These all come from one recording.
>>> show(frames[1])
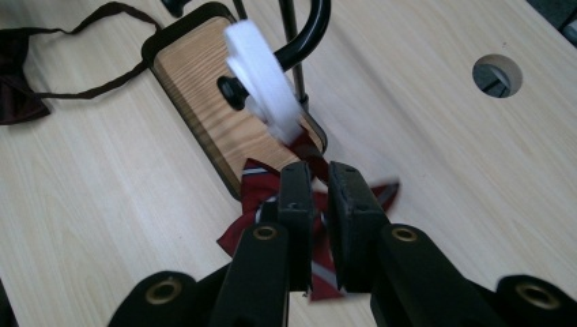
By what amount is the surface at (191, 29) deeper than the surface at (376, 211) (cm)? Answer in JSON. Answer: {"estimate_cm": 24.2}
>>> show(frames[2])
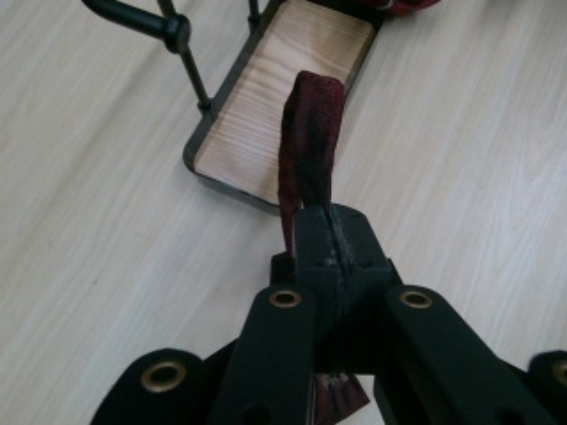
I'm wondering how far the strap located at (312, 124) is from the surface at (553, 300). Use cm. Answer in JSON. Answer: {"estimate_cm": 25.9}
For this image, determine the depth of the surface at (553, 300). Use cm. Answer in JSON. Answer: {"estimate_cm": 27.7}
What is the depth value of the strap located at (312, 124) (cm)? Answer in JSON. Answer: {"estimate_cm": 12.8}
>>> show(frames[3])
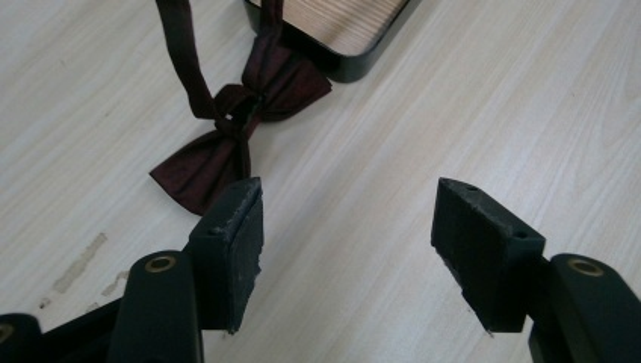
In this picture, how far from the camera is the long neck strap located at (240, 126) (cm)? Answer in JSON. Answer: {"estimate_cm": 19.2}
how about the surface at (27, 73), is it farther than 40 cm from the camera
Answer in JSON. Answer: {"estimate": false}
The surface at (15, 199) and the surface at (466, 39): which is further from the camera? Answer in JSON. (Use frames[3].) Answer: {"estimate": "surface at (466, 39)"}
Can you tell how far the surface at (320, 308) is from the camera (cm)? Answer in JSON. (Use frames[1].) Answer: {"estimate_cm": 26.3}
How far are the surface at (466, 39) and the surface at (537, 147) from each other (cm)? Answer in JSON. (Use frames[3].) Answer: {"estimate_cm": 9.0}
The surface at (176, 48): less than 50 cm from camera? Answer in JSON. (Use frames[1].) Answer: {"estimate": true}
